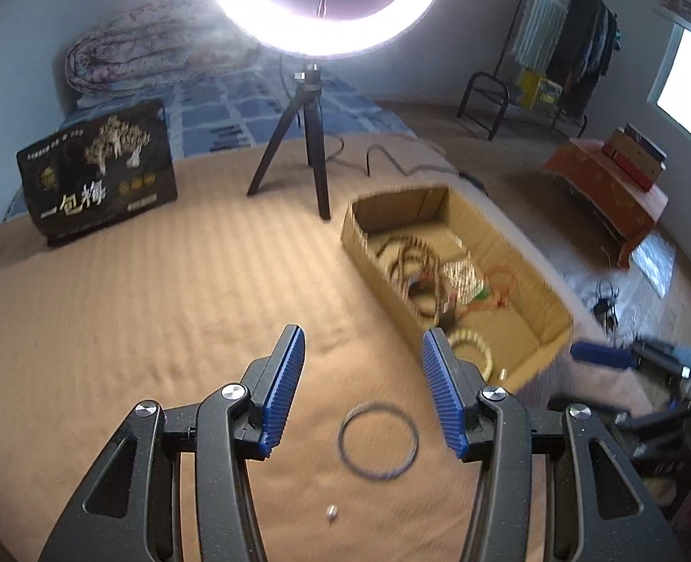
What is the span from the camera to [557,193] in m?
1.321

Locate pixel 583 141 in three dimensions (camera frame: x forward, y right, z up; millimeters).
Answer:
(1204, 1361, 771)

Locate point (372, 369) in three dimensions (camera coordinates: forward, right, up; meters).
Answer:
(0.281, 0.025, -0.084)

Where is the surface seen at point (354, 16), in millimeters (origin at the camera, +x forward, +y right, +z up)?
(241, 5, 287)

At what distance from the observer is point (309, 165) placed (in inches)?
18.95

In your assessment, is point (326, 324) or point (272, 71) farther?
point (272, 71)

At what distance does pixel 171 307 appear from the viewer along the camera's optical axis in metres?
0.284

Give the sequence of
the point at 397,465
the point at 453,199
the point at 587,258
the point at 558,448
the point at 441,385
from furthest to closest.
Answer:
the point at 587,258 > the point at 453,199 > the point at 397,465 > the point at 441,385 > the point at 558,448

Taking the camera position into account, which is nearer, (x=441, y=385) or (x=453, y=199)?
(x=441, y=385)

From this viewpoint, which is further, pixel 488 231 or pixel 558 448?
pixel 488 231

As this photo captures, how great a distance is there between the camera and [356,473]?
0.218 m

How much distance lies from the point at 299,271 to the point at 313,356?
10.4cm

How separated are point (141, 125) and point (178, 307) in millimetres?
239

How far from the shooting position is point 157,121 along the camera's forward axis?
0.979ft

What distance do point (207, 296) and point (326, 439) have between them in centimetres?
18.6

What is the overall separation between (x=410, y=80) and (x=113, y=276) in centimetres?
196.8

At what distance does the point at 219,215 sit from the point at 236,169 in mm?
113

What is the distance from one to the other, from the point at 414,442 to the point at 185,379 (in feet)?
0.699

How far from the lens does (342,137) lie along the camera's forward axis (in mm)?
556

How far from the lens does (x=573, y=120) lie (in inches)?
75.38

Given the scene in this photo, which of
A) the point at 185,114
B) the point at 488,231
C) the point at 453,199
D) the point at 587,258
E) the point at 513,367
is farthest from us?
the point at 587,258

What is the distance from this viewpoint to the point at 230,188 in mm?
415

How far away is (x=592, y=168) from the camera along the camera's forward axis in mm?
1089
